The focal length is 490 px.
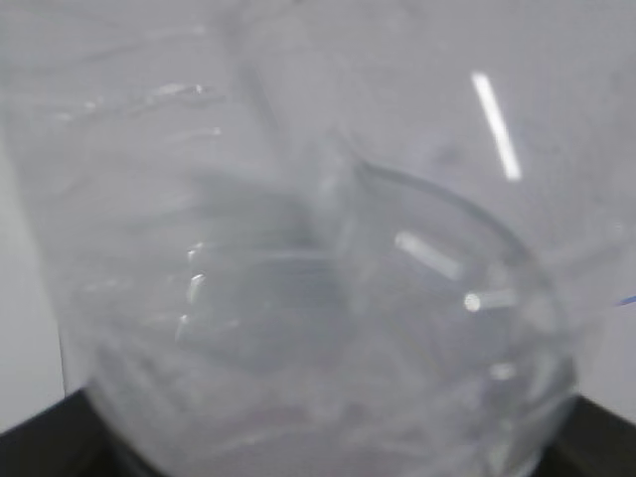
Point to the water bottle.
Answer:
(319, 298)

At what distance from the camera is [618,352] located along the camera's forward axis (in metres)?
0.368
